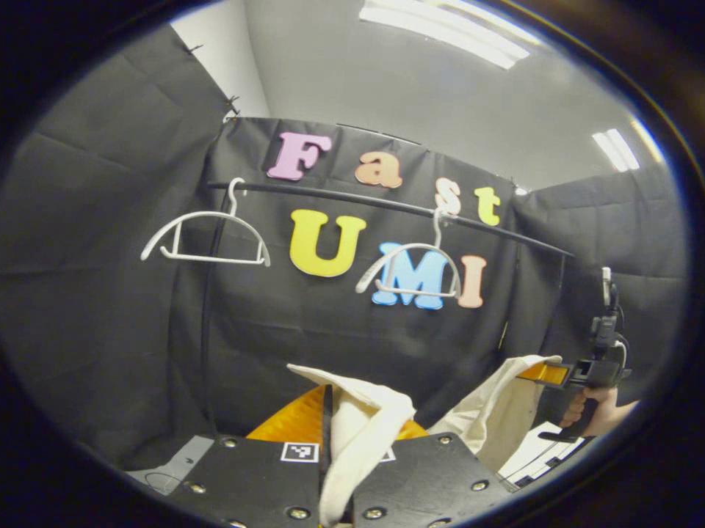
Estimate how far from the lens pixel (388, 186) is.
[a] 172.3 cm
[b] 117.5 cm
b

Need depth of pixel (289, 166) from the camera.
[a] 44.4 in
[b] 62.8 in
a

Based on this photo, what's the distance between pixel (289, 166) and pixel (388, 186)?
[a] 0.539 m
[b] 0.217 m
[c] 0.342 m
a

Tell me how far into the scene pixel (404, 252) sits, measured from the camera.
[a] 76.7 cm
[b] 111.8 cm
b

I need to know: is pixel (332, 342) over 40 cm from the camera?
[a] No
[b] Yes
b

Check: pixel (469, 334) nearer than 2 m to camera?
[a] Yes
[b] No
a

